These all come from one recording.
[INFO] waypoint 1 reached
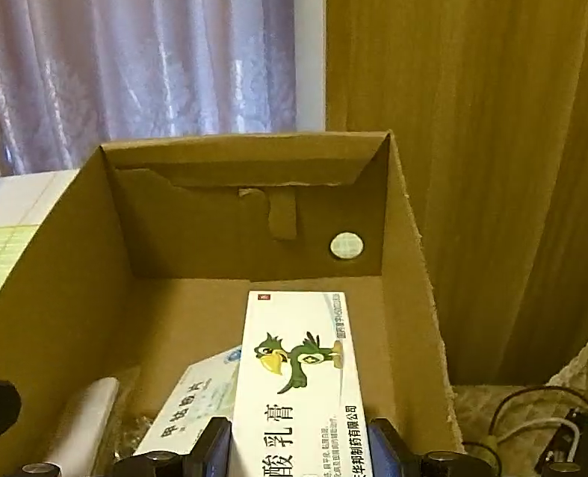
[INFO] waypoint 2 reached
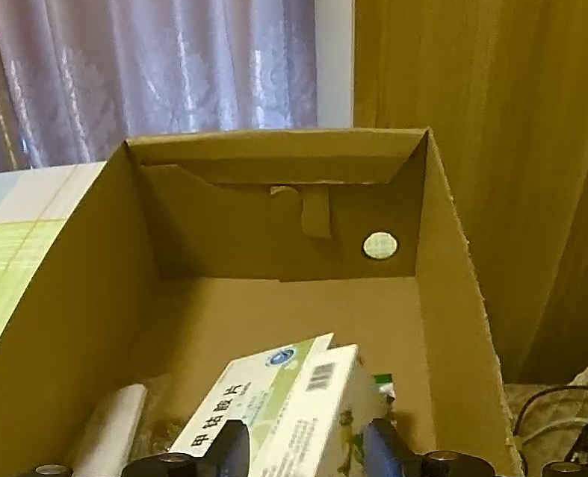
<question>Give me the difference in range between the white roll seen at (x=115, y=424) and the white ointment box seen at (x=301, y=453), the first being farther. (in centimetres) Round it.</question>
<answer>8 cm</answer>
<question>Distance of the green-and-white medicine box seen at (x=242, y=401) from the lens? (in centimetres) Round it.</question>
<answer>27 cm</answer>
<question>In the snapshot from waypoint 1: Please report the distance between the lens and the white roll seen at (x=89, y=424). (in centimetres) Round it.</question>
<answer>28 cm</answer>
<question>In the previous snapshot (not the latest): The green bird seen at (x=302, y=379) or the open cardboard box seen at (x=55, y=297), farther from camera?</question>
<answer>the open cardboard box</answer>
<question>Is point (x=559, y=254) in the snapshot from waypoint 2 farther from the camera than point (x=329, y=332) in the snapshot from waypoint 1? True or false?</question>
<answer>true</answer>
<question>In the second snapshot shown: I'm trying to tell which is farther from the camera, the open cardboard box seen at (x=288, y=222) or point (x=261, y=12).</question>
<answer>point (x=261, y=12)</answer>
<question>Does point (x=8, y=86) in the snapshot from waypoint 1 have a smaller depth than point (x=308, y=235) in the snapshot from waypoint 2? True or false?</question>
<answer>false</answer>
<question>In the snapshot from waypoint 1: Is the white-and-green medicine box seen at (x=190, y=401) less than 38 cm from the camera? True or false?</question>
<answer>true</answer>
